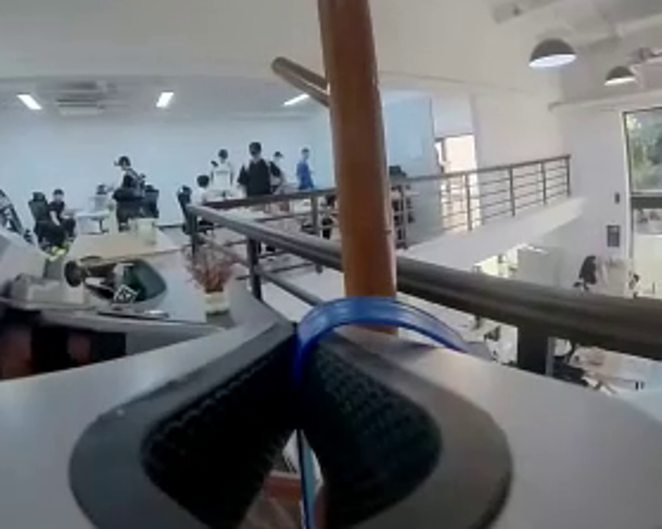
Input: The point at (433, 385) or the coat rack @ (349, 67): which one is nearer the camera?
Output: The point at (433, 385)
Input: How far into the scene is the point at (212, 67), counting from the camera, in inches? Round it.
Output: 113 inches
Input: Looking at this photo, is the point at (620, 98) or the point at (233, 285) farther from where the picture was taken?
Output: The point at (620, 98)
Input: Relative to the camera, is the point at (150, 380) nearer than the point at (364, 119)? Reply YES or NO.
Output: YES
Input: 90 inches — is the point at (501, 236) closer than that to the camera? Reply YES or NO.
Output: NO
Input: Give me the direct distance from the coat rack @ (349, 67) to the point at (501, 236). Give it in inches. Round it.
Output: 210 inches
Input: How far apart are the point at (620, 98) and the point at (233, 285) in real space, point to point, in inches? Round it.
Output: 253 inches
